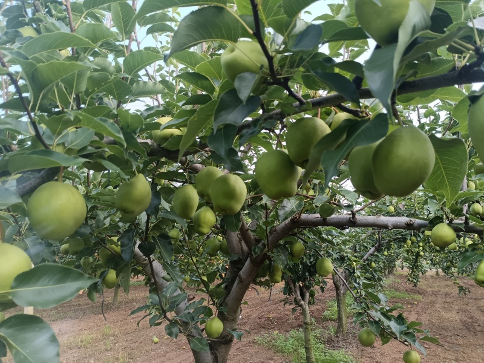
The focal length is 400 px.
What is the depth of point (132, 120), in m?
0.596
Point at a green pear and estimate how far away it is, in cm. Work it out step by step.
Location: (402, 161)
Endpoints: (384, 193), (420, 130)
Size in pixels = √((420 − 384)² + (193 − 130)²) = 73 px
True size ≈ 8.0 cm
Distance from the camera = focal length × true size ÷ size in pixels = 400 × 8.0 ÷ 73 = 43.8 cm
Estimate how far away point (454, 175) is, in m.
0.519
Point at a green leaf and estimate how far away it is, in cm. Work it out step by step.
Location: (48, 285)
Endpoints: (10, 292), (95, 277)
Size in pixels = √((95 − 10)² + (292 − 277)²) = 86 px
True size ≈ 9.8 cm
Distance from the camera = focal length × true size ÷ size in pixels = 400 × 9.8 ÷ 86 = 45.6 cm
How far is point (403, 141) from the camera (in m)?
0.433
